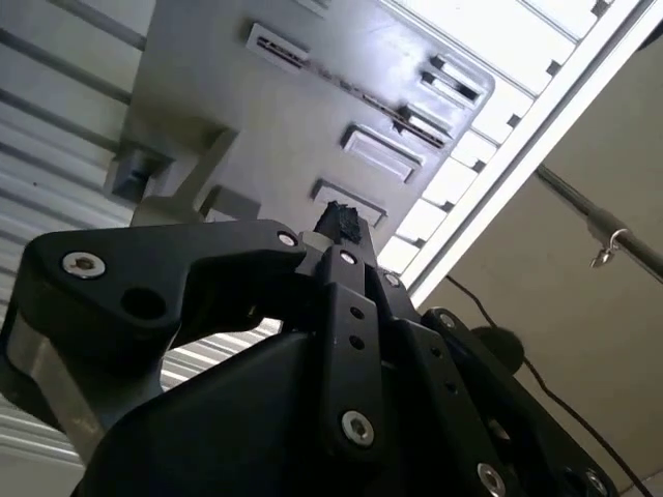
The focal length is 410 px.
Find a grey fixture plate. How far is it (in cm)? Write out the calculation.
Location: (201, 83)
Edges: (151, 24), (436, 169)
Size in the image = sqrt((436 - 151)**2 + (169 - 24)**2) = 320 px
Physical size ~ 21.5 cm
Distance = focal length * physical size / size in the image = 410 * 21.5 / 320 = 27.5 cm
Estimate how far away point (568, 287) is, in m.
1.425
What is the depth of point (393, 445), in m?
0.072
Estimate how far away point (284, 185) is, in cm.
31.2
